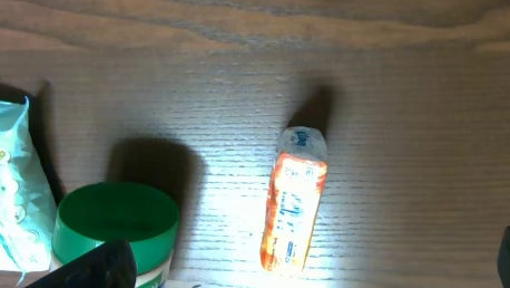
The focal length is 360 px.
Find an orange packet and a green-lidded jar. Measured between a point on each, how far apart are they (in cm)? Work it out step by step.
Orange packet: at (293, 210), depth ≈ 19.1 cm
Green-lidded jar: at (117, 228), depth ≈ 19.9 cm
Offset across the image ≈ 9.9 cm
Depth offset = 19.9 - 19.1 = 0.8 cm
Distance = √(offset across the image² + depth offset²) = √(9.9² + 0.8²) = 9.9 cm
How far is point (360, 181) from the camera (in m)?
0.246
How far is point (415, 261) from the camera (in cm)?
26.3
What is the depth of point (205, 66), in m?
0.225
